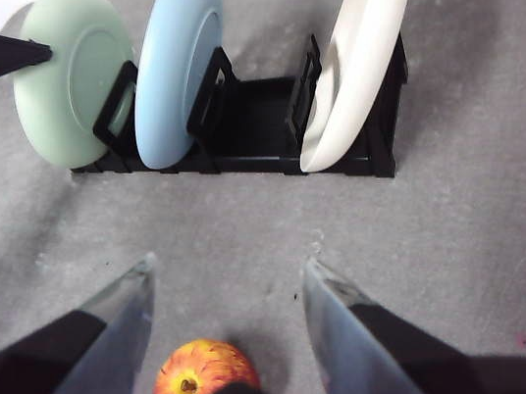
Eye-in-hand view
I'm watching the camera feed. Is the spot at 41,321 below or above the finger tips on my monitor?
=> Below.
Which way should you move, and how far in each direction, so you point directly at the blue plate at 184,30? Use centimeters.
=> Left by 3.5 cm, up by 5.9 cm.
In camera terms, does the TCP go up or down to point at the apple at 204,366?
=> Down.
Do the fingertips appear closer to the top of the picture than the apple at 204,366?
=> Yes.
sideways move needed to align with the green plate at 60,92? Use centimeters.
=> Left by 16.2 cm.
